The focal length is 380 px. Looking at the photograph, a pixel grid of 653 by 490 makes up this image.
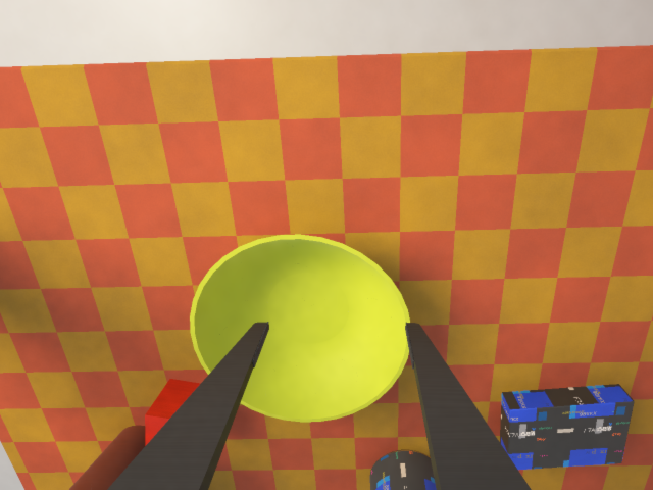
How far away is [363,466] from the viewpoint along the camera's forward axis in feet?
1.19

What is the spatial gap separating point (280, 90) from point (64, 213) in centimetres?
18.1

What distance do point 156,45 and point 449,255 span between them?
0.88m

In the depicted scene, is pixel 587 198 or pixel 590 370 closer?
pixel 587 198

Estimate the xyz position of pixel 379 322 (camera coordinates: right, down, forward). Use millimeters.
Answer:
(41, 58, 285)

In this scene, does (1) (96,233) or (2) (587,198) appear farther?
(1) (96,233)

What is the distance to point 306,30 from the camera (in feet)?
2.73

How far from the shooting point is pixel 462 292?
286 mm

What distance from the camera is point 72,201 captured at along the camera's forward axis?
28.9cm

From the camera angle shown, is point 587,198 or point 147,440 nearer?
point 587,198

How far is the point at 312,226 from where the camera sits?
0.28 meters

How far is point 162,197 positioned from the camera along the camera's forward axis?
11.09 inches

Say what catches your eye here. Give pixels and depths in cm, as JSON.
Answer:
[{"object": "box", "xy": [565, 426], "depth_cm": 29.8}, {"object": "bowl", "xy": [312, 326], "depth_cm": 30.5}]

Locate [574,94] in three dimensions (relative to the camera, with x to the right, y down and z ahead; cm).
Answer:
(15.8, -9.5, 22.9)

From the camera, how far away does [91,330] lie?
12.99 inches

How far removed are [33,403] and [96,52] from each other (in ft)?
2.66

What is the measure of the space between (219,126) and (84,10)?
2.824ft

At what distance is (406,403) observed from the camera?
330 mm
